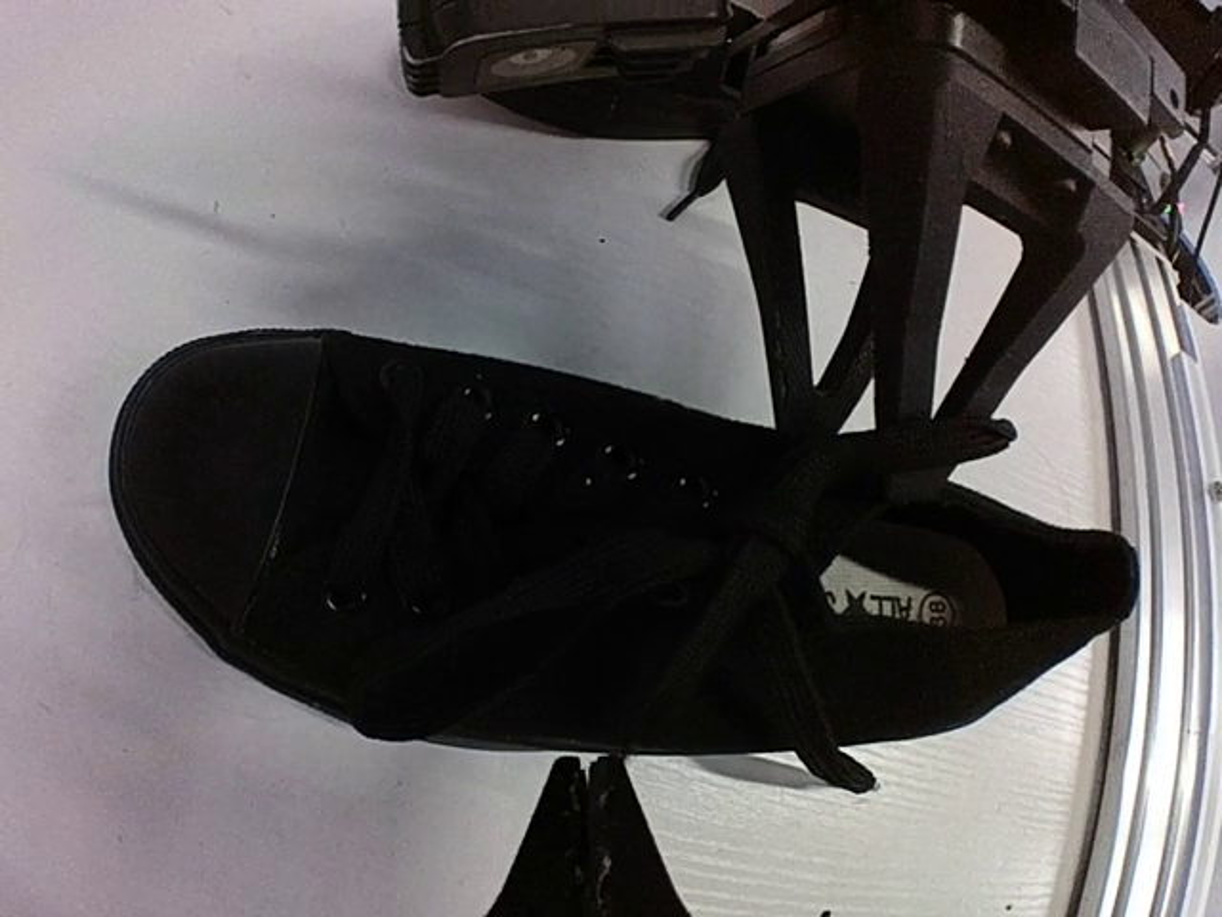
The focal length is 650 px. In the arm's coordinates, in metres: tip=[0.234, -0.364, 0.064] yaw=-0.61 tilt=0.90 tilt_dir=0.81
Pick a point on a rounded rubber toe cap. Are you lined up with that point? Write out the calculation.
Rounded rubber toe cap: pixel (214, 419)
Where the gripper would land, going straight down: (550, 759)
Error right in the picture ≈ -0.080 m
Error up in the picture ≈ 0.065 m
Picture right, in the arm's axes = (cos(yaw), sin(yaw)) = (cos(-0.61), sin(-0.61)) = (0.820, -0.573)
Picture up, in the arm's axes = (-sin(yaw), cos(yaw)) = (0.573, 0.820)
Move = error right * picture right + error up * picture up = -0.080 * (0.820, -0.573) + 0.065 * (0.573, 0.820) = (-0.028, 0.099) m
Goal = tip + move = (0.234, -0.364) + (-0.028, 0.099) = (0.206, -0.265) m
Distance to move = sqrt((-0.028)^2 + 0.099^2) = 0.103 m
Lined up (within 0.02 m)? 0.103 >= 0.02, so no
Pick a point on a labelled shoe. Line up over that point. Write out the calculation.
Labelled shoe: pixel (443, 545)
Where the gripper would land, going straight down: (550, 759)
Error right in the picture ≈ -0.027 m
Error up in the picture ≈ 0.042 m
Picture right, in the arm's axes = (cos(yaw), sin(yaw)) = (cos(-0.61), sin(-0.61)) = (0.820, -0.573)
Picture up, in the arm's axes = (-sin(yaw), cos(yaw)) = (0.573, 0.820)
Move = error right * picture right + error up * picture up = -0.027 * (0.820, -0.573) + 0.042 * (0.573, 0.820) = (0.002, 0.050) m
Goal = tip + move = (0.234, -0.364) + (0.002, 0.050) = (0.236, -0.314) m
Distance to move = sqrt(0.002^2 + 0.050^2) = 0.050 m
Lined up before moving (within 0.02 m)? 0.050 >= 0.02, so no
